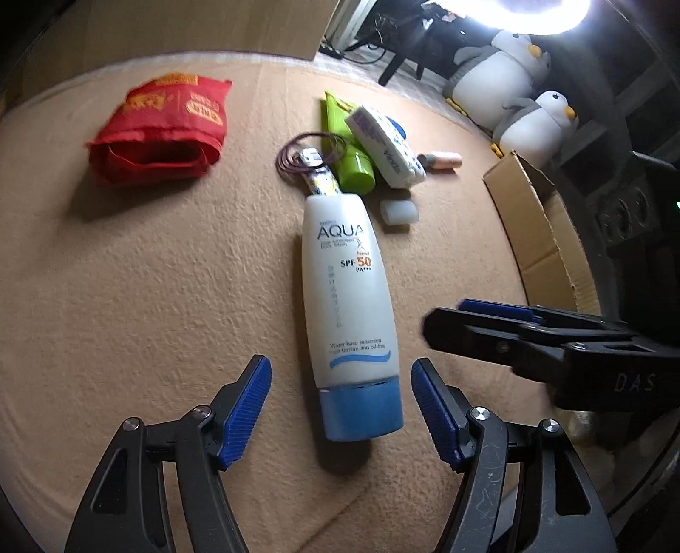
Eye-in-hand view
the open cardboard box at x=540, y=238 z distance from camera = 231 mm
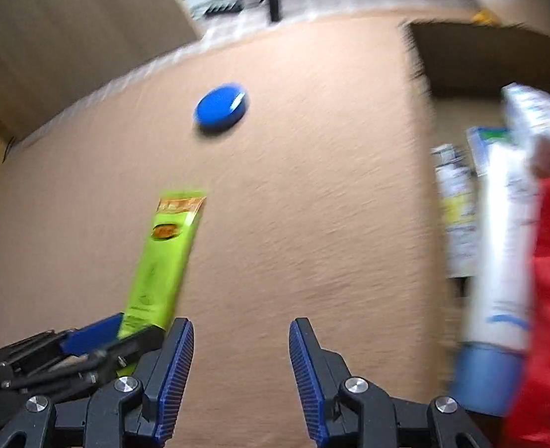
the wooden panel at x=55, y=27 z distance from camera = 309 mm
